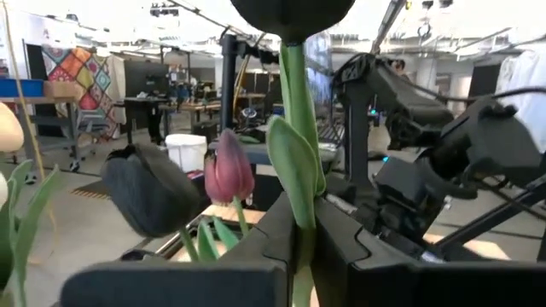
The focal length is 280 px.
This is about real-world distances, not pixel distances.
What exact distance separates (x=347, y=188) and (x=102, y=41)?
604.9cm

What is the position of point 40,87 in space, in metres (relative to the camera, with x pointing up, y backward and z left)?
(0.857, -3.408, 2.935)

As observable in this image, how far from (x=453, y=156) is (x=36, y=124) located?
4928mm

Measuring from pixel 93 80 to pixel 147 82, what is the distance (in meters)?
1.123

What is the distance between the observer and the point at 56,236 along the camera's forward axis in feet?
7.191

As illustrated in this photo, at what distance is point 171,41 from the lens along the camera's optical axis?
5070 mm

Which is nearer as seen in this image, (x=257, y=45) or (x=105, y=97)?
(x=257, y=45)

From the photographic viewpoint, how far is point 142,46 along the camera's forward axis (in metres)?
5.058

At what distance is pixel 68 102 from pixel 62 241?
240.8 centimetres

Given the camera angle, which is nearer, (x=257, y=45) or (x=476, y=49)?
(x=257, y=45)

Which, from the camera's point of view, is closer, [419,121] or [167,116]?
[419,121]

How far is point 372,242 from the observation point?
0.066 m

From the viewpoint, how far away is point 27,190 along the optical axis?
3162mm

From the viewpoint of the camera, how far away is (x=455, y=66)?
16.060ft

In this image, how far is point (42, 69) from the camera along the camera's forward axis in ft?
14.113

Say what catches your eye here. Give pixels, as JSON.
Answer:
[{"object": "maroon tulip", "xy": [229, 166]}, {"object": "dark purple tulip", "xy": [294, 14]}]

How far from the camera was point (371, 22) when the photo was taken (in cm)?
472.6

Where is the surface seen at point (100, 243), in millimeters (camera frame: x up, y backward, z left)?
(-678, -2117, 1357)
